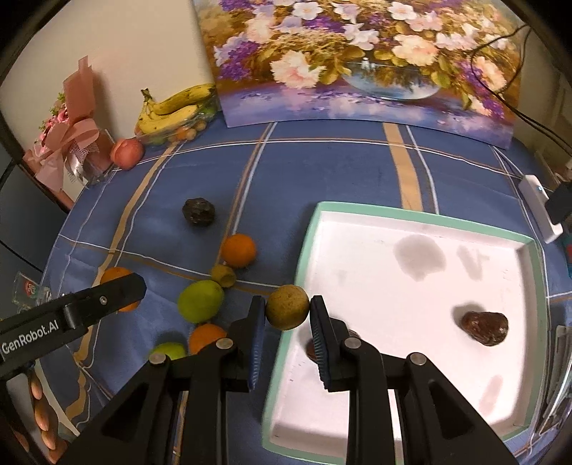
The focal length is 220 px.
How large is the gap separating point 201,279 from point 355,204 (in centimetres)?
18.0

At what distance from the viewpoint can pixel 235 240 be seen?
0.699 feet

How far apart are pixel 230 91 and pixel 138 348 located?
0.426m

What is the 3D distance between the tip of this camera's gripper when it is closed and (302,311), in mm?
22

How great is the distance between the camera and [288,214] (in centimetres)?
24.5

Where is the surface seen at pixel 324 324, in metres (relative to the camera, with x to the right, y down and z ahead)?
(0.017, 0.034, 0.090)

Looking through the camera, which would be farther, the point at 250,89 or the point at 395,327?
the point at 250,89

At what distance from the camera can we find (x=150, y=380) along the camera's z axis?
0.052 m

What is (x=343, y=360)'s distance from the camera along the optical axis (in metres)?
0.071

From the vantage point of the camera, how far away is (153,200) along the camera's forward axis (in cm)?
31.2

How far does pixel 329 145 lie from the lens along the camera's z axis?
0.290 m

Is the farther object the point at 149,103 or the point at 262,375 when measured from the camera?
the point at 149,103

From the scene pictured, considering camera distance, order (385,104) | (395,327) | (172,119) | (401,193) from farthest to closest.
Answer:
(172,119)
(385,104)
(401,193)
(395,327)

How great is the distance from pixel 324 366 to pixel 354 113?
37.2 centimetres

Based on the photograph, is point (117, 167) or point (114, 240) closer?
point (114, 240)

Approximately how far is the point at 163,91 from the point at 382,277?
0.581m

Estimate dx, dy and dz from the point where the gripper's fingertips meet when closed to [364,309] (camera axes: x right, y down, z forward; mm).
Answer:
(70, 20, 52)

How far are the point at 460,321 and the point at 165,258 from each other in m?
0.343

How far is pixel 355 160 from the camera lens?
264 mm

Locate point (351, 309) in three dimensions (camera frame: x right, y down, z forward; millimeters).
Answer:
(60, 57, 183)

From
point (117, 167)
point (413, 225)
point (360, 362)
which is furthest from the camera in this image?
point (117, 167)

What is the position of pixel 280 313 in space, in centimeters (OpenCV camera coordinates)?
(-0.2, 3.4, 10.6)

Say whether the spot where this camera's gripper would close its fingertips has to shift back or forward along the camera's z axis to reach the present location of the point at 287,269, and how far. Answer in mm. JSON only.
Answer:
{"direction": "forward", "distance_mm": 86}

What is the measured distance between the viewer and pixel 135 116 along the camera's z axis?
16.83 inches

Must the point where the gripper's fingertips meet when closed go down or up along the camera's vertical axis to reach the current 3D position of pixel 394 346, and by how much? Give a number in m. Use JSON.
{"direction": "down", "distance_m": 0.051}

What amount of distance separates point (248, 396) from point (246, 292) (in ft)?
0.337

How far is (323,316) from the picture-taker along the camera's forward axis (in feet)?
0.314
